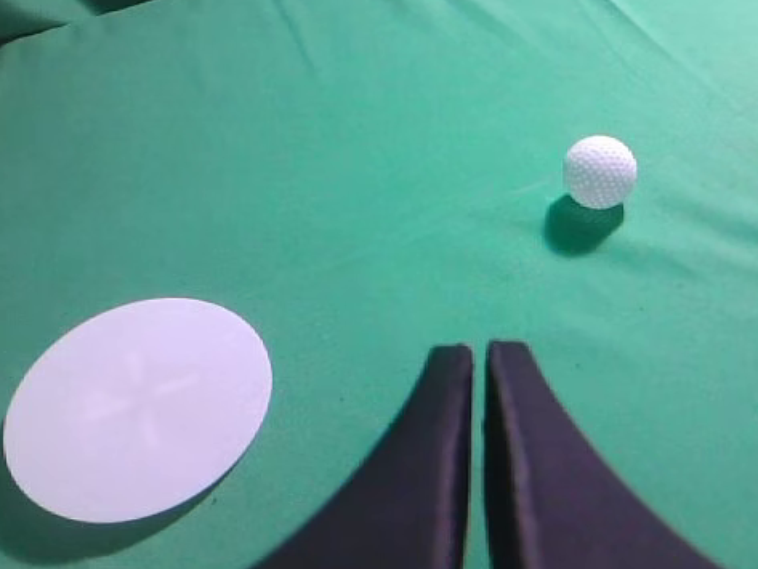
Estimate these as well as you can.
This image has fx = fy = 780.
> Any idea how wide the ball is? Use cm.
3.2 centimetres
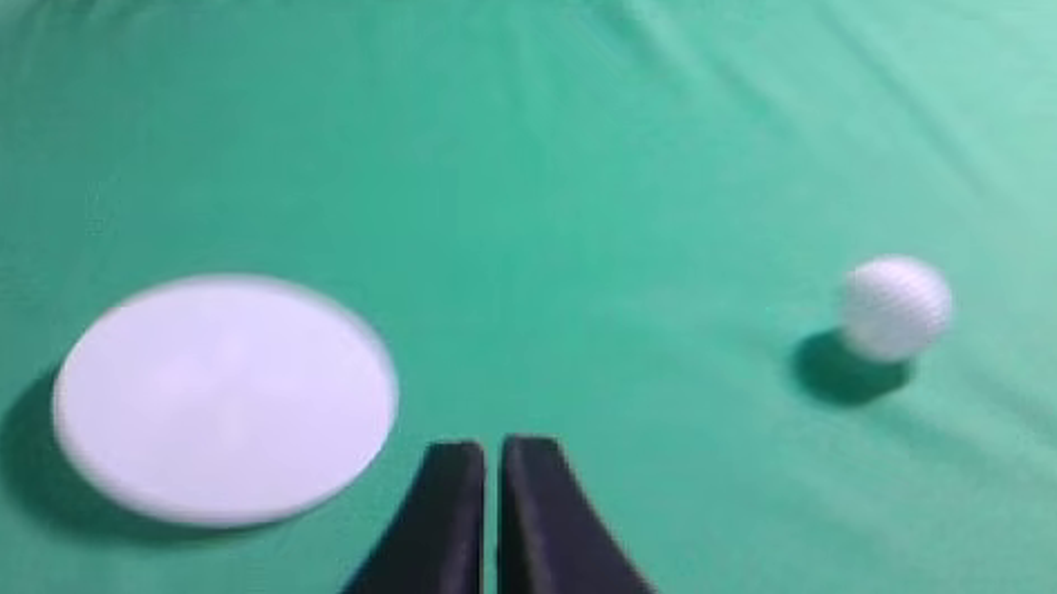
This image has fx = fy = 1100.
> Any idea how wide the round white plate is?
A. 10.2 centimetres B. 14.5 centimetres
A.
